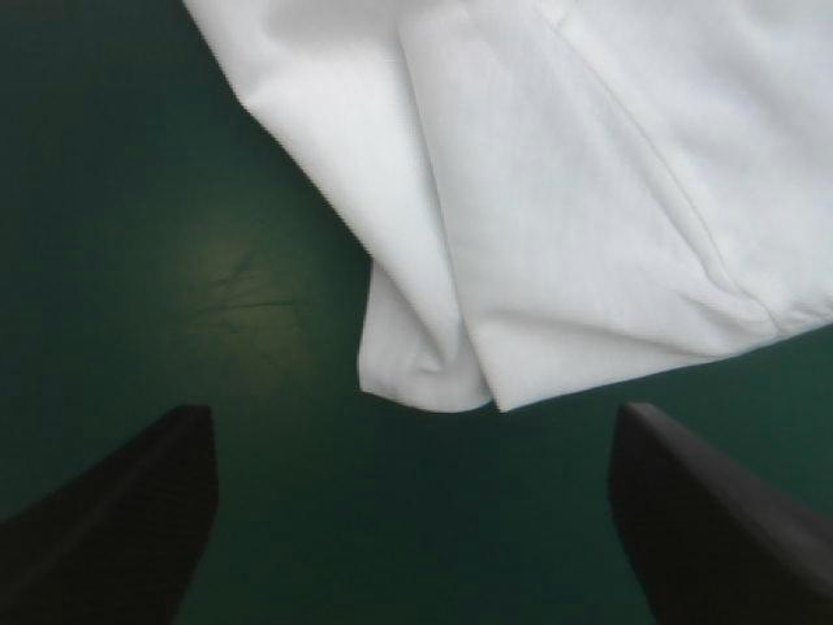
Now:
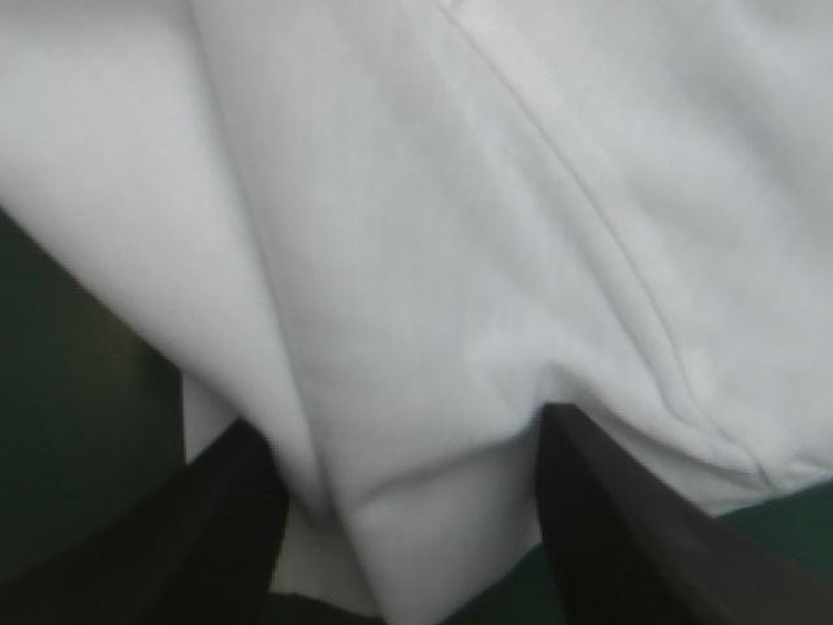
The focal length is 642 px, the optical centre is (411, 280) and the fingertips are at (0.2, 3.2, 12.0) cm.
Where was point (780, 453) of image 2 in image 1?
[783, 305]
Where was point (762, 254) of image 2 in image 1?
[767, 174]
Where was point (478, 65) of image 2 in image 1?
[573, 56]
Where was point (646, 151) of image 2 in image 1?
[685, 108]
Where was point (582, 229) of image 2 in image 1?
[641, 159]
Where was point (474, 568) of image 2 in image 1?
[555, 376]
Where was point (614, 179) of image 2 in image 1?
[664, 126]
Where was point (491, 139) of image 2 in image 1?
[582, 104]
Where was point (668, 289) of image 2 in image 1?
[703, 198]
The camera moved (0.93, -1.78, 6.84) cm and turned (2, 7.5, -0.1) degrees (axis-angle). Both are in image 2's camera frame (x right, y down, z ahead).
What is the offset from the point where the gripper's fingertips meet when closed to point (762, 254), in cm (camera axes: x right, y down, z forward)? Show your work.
In image 1: (767, 174)
Lens distortion: small
With the camera's turn undone = (767, 174) rotated by (-2, -7.5, 0.1) degrees = (663, 203)
Shift in x = 663 - 762 = -99 px
Pixels from centre = 663 - 411 = 252 px
Depth = (focal length * move right - pixels from centre * move ahead) / shift = (642 * 0.93 - 252 * 6.84) / (-99) = (597.06 - 1723.68) / (-99) = -1126.62 / (-99) = 11.4 cm
Right of the camera = (x - centre x) * depth / focal length = (762 - 411) * 11.4 / 642 = 6.2 cm
Down from the camera = (y - centre y) * depth / focal length = (254 - 280) * 11.4 / 642 = -0.5 cm
From the fingertips = (right, down, depth) - fingertips = (6.2, -0.5, 11.4) - (0.2, 3.2, 12.0) = (6.0, -3.7, -0.6) cm
Would the fingertips close on that exact spot? no
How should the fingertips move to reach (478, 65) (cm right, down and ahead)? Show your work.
In image 1: (573, 56)
Lens distortion: small, but the parallax is too slight for a reliable depth
Estimated depth: about 10.6 cm
Right of the camera = (x - centre x) * depth / focal length = (478 - 411) * 10.6 / 642 = 1.1 cm
Down from the camera = (y - centre y) * depth / focal length = (65 - 280) * 10.6 / 642 = -3.5 cm
From the fingertips = (right, down, depth) - fingertips = (1.1, -3.5, 10.6) - (0.2, 3.2, 12.0) = (0.9, -6.7, -1.4) cm
Would the fingertips close on that exact spot? no
